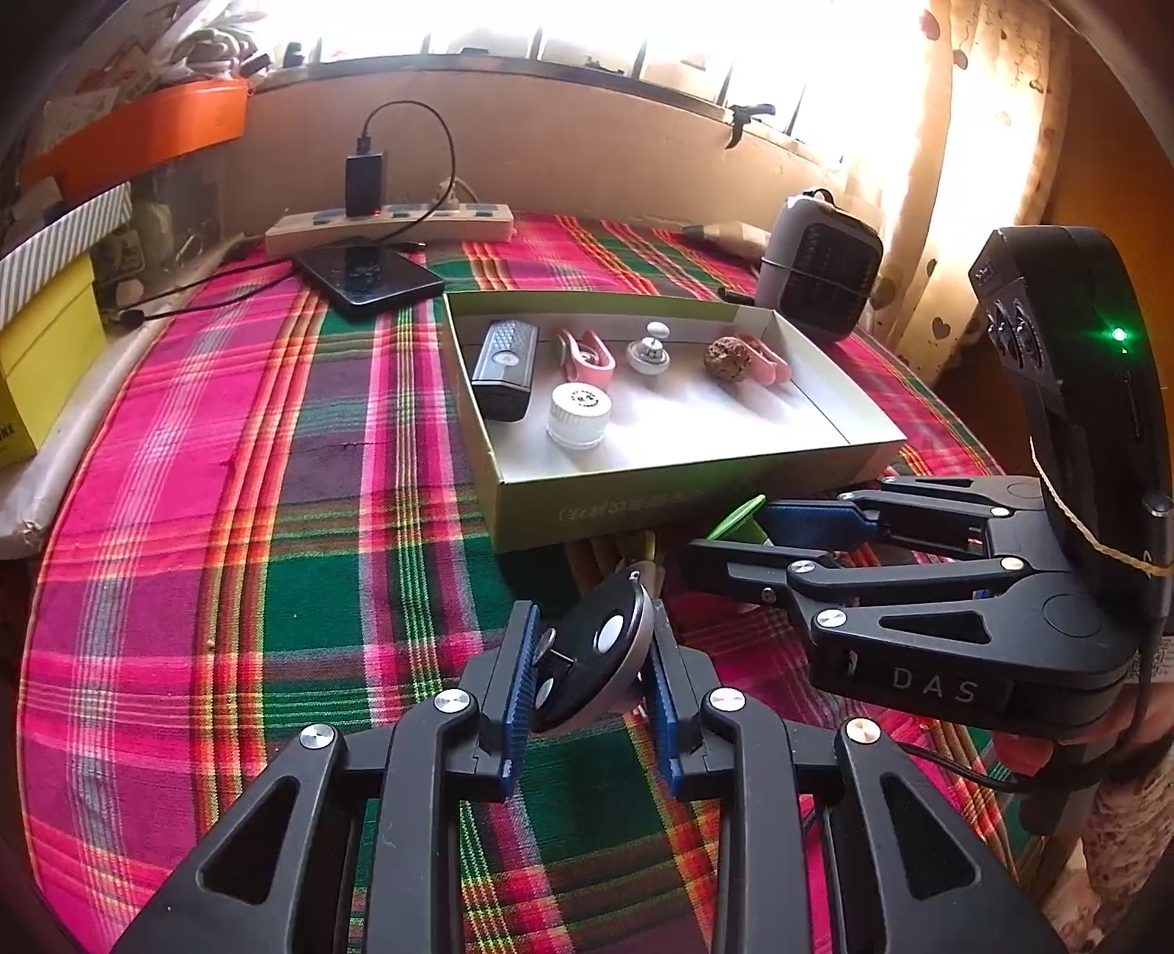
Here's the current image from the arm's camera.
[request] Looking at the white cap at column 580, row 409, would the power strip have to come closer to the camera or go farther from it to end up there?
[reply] closer
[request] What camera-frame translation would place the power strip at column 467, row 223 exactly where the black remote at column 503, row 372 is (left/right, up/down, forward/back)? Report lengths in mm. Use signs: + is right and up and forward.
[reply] [79, -209, -173]
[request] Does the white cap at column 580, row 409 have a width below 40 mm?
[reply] yes
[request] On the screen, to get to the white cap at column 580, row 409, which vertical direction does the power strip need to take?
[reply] down
